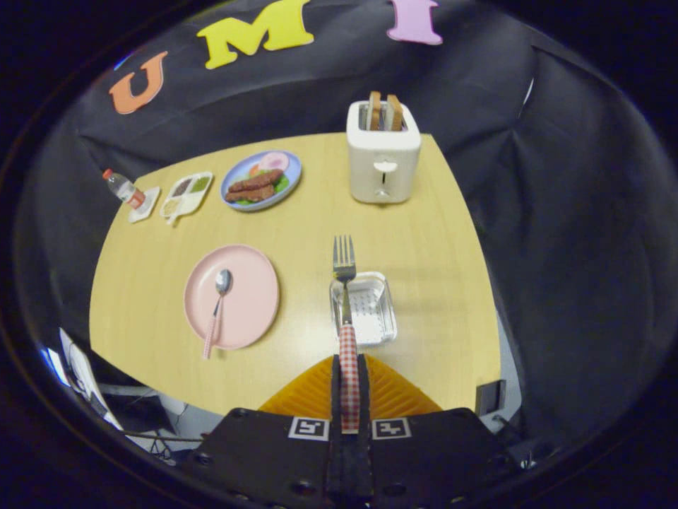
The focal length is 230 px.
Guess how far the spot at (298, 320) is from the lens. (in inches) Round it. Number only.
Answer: 14
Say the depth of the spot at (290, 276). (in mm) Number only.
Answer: 396
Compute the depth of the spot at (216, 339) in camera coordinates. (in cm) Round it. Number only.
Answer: 33
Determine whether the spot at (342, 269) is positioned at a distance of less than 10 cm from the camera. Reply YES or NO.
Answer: NO
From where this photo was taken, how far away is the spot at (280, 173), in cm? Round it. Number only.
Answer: 48
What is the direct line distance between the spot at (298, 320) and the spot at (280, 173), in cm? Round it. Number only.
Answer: 37
